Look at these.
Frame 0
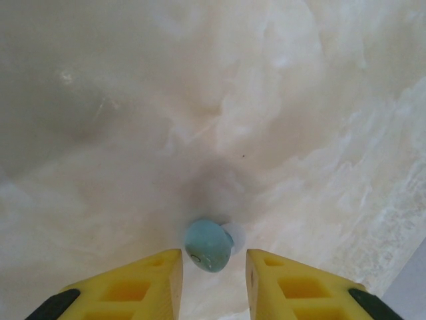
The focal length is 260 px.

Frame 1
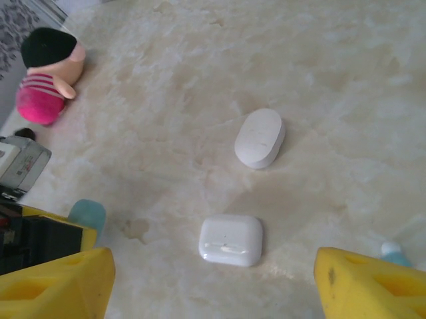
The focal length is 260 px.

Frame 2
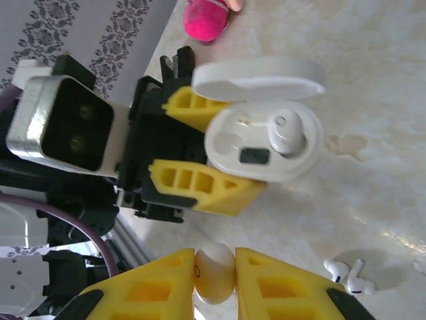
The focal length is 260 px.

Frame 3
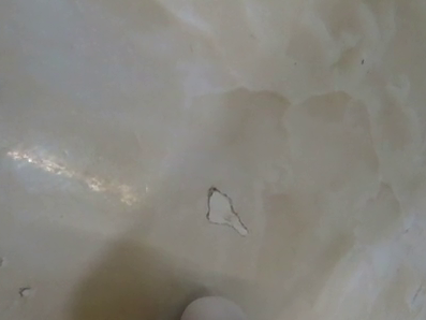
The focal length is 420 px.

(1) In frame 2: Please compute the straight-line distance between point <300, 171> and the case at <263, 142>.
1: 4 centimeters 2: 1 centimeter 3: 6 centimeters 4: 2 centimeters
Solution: 4: 2 centimeters
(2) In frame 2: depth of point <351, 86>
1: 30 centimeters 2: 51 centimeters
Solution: 1: 30 centimeters
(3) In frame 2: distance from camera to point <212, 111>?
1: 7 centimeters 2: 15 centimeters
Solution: 2: 15 centimeters
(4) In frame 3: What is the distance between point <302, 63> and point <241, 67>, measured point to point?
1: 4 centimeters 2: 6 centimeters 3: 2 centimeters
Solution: 3: 2 centimeters
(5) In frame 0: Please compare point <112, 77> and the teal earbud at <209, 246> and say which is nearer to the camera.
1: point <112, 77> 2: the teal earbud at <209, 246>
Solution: 1: point <112, 77>
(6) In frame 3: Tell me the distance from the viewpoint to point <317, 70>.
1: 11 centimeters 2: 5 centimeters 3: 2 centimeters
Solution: 1: 11 centimeters
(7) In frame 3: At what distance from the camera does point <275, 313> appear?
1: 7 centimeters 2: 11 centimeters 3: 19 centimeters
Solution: 2: 11 centimeters
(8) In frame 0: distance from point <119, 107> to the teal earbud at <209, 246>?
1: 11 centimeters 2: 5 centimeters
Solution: 2: 5 centimeters
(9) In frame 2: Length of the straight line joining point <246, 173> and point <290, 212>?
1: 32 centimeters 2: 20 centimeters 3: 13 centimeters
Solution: 2: 20 centimeters
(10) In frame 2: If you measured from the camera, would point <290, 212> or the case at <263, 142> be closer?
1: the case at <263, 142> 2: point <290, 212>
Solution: 1: the case at <263, 142>
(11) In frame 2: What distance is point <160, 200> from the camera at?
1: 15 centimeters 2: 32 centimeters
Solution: 1: 15 centimeters
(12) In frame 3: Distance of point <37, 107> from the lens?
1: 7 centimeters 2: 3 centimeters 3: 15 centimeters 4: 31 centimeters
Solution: 1: 7 centimeters
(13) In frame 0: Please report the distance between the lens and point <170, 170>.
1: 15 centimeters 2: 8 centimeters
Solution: 2: 8 centimeters
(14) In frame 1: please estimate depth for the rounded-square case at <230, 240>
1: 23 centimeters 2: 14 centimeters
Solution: 1: 23 centimeters
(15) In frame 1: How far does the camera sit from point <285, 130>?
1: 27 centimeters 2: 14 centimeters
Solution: 1: 27 centimeters
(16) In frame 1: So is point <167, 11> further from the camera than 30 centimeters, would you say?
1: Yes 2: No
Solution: 1: Yes
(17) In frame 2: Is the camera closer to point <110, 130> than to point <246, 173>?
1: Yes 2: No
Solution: 2: No
